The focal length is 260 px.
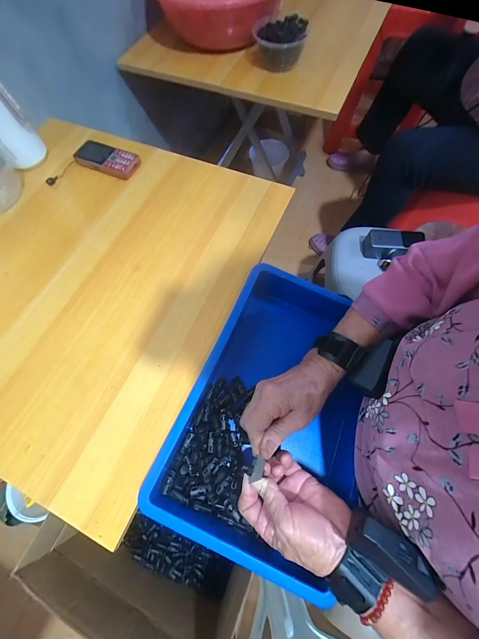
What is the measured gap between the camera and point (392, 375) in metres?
0.290

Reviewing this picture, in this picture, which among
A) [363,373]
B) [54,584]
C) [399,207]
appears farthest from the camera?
[399,207]

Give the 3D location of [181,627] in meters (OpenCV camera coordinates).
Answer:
(-0.115, 0.606, 0.507)

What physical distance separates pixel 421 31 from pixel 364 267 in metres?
0.645

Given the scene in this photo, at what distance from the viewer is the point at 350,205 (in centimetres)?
109.6

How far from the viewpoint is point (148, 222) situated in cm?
47.9

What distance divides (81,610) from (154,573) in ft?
0.637

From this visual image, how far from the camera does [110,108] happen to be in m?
0.736

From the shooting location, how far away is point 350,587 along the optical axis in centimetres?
23.3

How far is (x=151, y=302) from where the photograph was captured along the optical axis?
15.79 inches

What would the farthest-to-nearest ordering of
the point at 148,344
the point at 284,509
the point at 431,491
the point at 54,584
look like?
the point at 54,584 > the point at 148,344 > the point at 284,509 > the point at 431,491

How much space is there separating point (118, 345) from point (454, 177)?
876mm

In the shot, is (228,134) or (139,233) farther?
(228,134)

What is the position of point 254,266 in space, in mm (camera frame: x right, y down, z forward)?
(24, -85, 415)

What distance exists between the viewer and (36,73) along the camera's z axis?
1.793 feet

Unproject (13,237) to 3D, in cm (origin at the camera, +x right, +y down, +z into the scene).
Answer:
(-41.6, -15.1, 47.4)

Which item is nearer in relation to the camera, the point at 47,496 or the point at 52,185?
the point at 47,496

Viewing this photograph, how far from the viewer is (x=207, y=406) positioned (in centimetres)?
37.5

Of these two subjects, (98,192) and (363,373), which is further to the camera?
(98,192)

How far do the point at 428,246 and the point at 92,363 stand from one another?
1.588ft

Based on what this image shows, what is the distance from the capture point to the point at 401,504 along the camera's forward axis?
24.0 centimetres

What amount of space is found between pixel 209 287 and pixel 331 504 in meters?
0.316

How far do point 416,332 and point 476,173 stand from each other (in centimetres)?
63.6
